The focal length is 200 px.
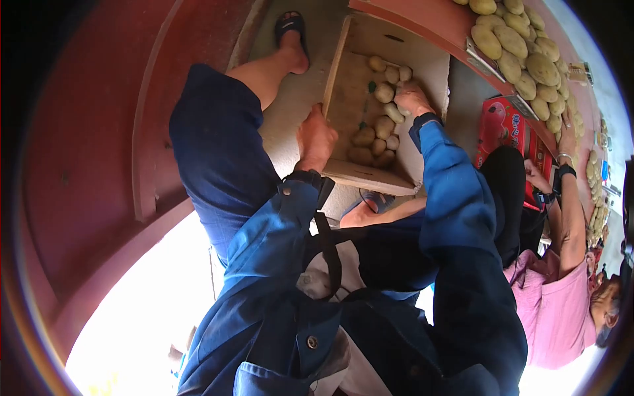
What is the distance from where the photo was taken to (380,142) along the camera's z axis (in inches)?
24.12

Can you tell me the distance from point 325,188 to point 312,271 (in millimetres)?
164

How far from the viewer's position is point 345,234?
456 millimetres

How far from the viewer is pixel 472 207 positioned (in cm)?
22.4

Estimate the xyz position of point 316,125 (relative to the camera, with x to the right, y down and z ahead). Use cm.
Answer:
(-2.5, -15.7, 37.7)

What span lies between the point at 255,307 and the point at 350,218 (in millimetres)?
465

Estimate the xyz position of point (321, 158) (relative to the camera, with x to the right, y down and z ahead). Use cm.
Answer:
(-1.5, -8.8, 37.3)

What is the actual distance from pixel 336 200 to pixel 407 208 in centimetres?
29.8

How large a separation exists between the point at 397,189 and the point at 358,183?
0.09m

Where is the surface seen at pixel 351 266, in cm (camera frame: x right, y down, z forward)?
(4.5, 12.3, 40.0)

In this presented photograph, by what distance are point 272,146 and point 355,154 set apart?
27.0 cm

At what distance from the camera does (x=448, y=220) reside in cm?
24.9

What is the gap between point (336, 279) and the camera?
0.36m

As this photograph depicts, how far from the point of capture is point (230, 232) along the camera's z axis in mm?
287

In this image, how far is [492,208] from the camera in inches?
9.10

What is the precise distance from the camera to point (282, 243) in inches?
11.14

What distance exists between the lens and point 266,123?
588 mm
